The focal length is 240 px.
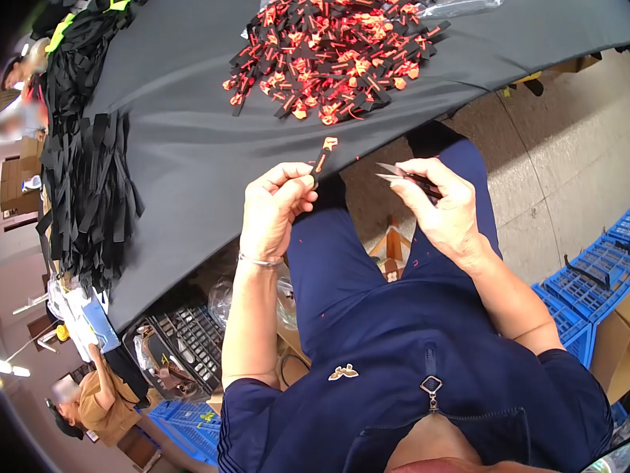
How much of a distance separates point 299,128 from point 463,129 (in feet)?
2.977

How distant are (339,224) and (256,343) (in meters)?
0.240

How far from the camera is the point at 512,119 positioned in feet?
2.444

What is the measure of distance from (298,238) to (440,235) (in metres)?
0.250

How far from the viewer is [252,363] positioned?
30.2 centimetres

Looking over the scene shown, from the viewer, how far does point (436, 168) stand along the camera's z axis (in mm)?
215

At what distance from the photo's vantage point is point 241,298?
0.905 feet

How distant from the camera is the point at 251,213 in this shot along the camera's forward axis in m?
0.263

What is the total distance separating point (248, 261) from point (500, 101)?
4.037ft

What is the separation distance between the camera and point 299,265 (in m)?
0.430

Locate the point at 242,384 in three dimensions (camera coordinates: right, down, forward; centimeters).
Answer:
(-10.0, 19.4, 26.6)

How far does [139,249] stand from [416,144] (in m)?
0.749

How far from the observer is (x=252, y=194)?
26.9 centimetres

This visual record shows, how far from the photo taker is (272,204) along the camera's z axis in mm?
248

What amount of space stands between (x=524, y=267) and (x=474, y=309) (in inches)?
38.67

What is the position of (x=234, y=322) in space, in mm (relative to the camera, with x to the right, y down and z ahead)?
(-107, 112, 292)

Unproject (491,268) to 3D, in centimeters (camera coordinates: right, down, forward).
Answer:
(20.2, 3.8, 22.4)

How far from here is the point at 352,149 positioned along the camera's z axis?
0.945 ft
